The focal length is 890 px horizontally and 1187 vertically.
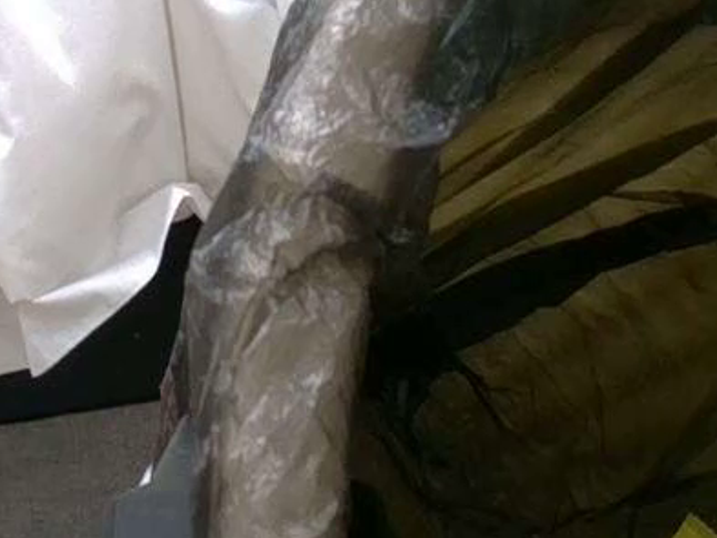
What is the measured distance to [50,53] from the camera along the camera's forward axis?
411 mm

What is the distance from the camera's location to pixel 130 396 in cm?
61.7

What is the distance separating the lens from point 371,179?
118mm

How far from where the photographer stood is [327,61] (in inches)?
4.74

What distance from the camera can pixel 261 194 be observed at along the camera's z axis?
0.117 metres

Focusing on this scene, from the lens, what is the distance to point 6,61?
0.405 m

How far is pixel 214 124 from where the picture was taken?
0.460m

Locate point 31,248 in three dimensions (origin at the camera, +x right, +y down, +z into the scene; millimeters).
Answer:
(-159, -9, 419)

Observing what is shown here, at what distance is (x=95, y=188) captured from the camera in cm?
43.1

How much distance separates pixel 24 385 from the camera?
595mm
